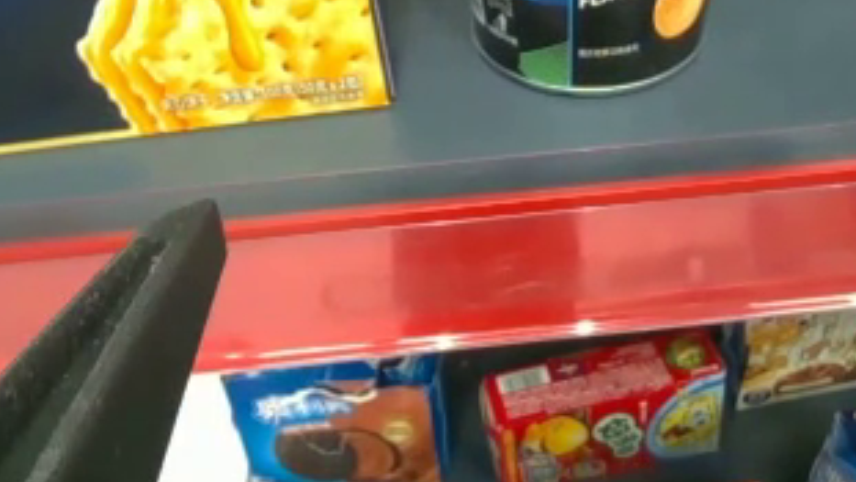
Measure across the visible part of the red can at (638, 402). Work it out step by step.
Physical size ~ 16.1 cm
Opposite edges: (491, 437), (724, 383)
Size in the image = sqrt((724 - 491)**2 + (437 - 383)**2) = 239 px
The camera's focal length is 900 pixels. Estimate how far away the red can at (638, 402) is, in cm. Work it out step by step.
Distance = focal length * physical size / size in the image = 900 * 16.1 / 239 = 60.6 cm
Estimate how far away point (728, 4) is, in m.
0.292
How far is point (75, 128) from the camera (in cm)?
26.5
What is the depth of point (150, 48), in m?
0.249
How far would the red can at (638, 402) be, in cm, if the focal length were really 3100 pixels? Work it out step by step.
Distance = focal length * physical size / size in the image = 3100 * 16.1 / 239 = 208.8 cm
